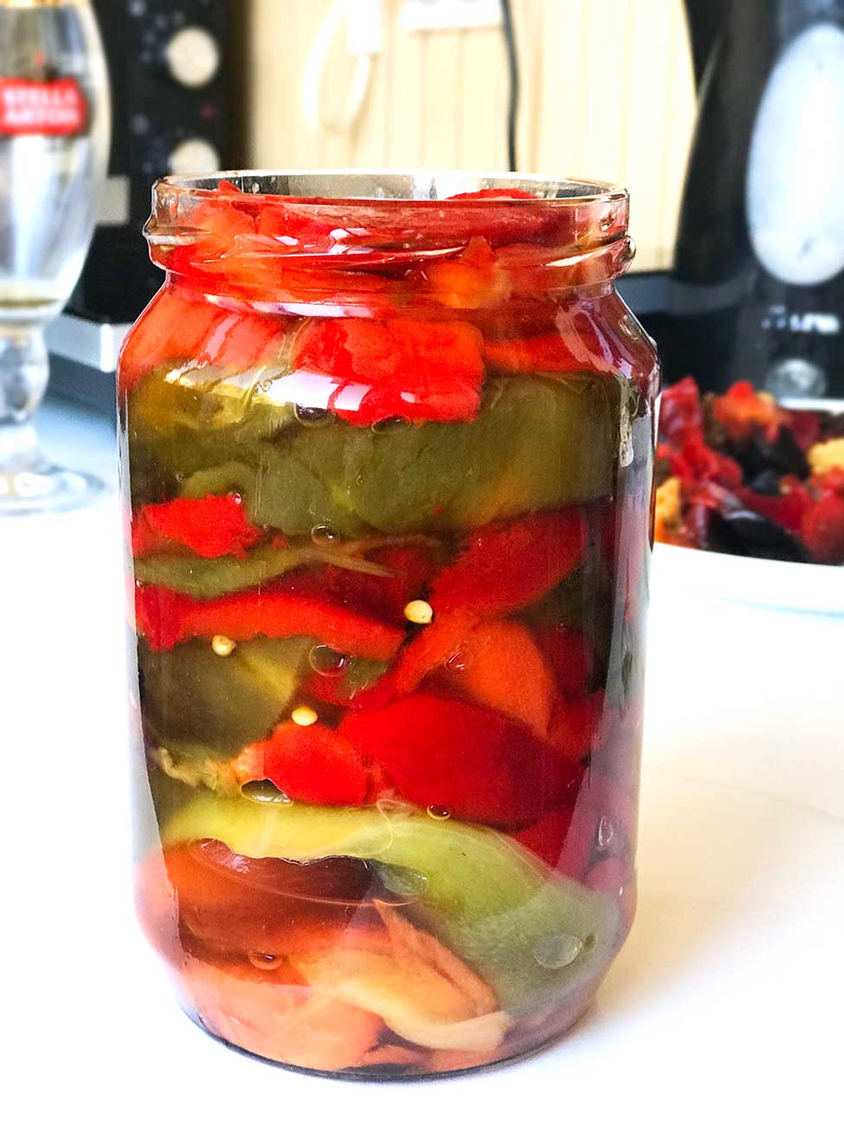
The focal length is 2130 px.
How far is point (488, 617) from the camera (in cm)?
34.3
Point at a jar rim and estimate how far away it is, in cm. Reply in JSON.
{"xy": [395, 186], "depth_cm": 40.7}
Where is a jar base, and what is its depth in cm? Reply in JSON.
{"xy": [411, 1070], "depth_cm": 35.8}
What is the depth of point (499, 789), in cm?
35.0
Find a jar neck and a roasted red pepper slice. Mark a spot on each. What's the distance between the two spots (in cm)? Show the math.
Jar neck: pixel (386, 249), depth ≈ 33.4 cm
Roasted red pepper slice: pixel (261, 620), depth ≈ 34.6 cm
Gap in the image plane ≈ 6.2 cm
Depth gap = 34.6 - 33.4 = 1.2 cm
Total distance = sqrt(gap in the image plane^2 + depth gap^2) = sqrt(6.2^2 + 1.2^2) = 6.3 cm
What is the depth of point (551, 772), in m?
0.355
